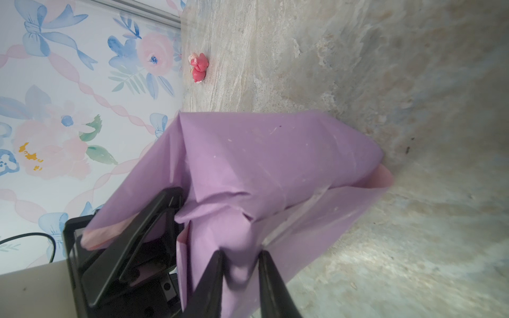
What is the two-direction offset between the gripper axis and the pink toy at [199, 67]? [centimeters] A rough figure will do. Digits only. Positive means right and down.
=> [-9, -8]
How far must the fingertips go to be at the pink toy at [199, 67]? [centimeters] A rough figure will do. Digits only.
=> 42
